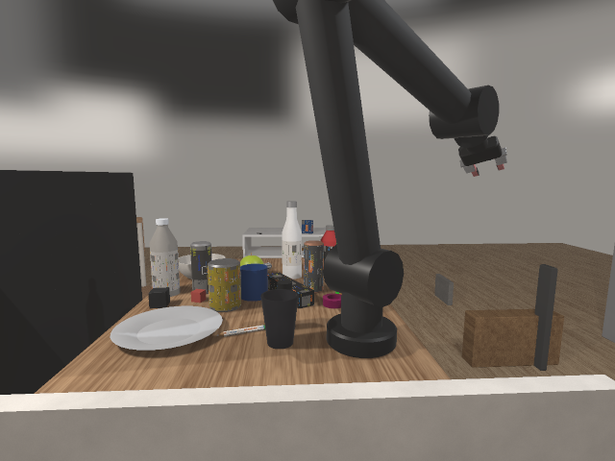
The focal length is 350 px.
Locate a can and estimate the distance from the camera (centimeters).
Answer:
[313,265], 91.2 centimeters

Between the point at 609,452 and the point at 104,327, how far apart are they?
1.151 m

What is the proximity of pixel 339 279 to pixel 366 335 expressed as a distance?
10.7 cm

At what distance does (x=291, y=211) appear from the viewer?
3.413ft

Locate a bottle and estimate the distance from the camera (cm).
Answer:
[291,243], 104.0 cm

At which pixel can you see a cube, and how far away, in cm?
(159, 298), 82.0 cm

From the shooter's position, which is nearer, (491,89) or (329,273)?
(329,273)

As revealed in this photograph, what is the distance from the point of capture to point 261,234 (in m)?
2.245

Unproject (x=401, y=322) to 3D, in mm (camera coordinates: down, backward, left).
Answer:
(195, -746, -199)

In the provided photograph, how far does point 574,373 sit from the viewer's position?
6.361 ft

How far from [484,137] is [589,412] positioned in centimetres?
63.7

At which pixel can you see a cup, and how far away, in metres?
(280,317), 0.613 metres

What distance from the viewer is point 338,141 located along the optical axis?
0.531 meters

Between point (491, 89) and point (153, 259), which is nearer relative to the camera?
point (491, 89)

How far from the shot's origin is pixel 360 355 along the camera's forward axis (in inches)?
23.36

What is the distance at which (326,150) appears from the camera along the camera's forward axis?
21.56 inches

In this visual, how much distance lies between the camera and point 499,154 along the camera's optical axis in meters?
0.830

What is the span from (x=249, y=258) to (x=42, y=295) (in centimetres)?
49.6

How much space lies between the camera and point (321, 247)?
0.913 m

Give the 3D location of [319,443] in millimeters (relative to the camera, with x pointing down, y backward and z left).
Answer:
(158, -260, -9)
